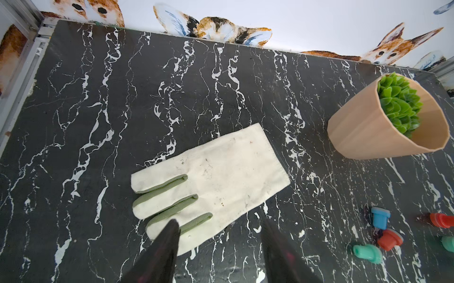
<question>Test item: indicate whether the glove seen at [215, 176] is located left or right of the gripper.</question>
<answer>Should be left.</answer>
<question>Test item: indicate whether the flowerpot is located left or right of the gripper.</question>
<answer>Should be right.</answer>
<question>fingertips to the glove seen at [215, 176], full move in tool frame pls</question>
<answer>Shift 1.1 cm left, 9.1 cm down and 15.5 cm forward.</answer>
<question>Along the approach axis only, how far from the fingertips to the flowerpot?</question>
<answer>18.9 cm along the approach axis.</answer>
